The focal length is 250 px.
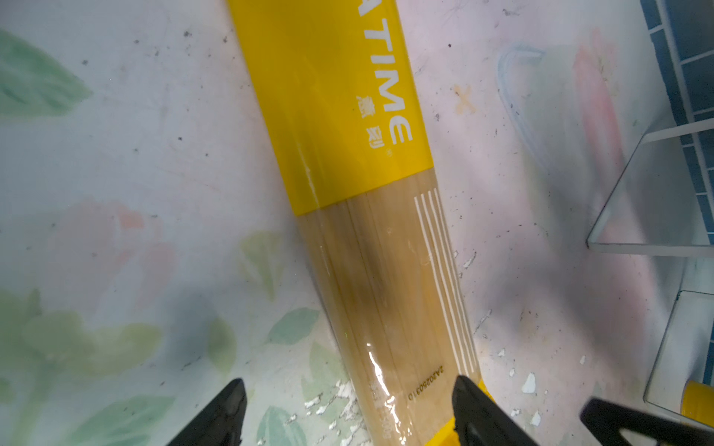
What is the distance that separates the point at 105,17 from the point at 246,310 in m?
0.12

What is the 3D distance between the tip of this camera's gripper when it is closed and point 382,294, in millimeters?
40

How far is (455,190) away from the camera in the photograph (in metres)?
0.18

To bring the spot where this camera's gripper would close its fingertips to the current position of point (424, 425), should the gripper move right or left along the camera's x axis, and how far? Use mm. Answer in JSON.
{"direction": "right", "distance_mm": 40}

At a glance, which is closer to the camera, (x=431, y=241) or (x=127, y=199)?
(x=127, y=199)

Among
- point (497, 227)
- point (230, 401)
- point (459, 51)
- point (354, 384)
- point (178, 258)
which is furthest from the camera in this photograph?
point (497, 227)

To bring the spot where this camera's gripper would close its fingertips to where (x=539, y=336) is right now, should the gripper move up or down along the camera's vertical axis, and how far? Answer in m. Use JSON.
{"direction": "down", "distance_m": 0.028}

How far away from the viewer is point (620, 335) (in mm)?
314

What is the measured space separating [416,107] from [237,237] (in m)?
0.11

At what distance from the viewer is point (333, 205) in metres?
0.11

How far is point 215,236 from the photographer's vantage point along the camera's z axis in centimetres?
11.0

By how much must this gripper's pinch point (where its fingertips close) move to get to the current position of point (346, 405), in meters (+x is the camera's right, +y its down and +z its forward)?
(0.000, 0.034, 0.047)

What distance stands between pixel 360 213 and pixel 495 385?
187mm

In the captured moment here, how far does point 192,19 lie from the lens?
0.10 meters

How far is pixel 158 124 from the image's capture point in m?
0.10

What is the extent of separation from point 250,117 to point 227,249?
57 millimetres

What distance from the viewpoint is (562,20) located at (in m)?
0.23

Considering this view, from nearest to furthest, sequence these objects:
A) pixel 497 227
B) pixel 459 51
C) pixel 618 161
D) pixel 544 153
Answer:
pixel 459 51, pixel 497 227, pixel 544 153, pixel 618 161

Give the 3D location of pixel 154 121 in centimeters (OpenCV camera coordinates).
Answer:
(-7.7, -4.5, 9.9)

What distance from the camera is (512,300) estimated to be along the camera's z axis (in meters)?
0.21

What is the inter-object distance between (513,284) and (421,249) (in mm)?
135

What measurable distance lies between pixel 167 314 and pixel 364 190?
0.10m

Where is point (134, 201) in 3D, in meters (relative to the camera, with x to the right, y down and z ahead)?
(-0.083, -0.016, 0.097)

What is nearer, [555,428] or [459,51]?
[459,51]

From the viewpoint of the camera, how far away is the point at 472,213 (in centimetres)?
18.5

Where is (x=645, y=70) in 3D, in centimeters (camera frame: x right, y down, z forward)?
(38.0, -20.8, 32.3)

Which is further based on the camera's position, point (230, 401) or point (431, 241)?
point (431, 241)
